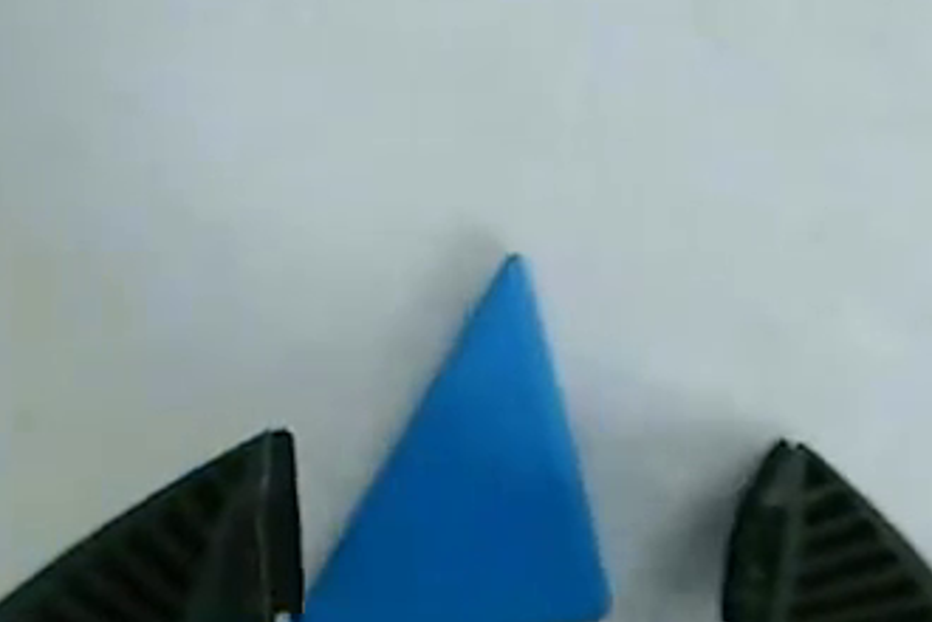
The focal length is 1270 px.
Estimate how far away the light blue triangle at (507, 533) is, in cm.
13.2
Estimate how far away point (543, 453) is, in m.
0.133
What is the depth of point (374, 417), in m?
0.142
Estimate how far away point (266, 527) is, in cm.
12.2
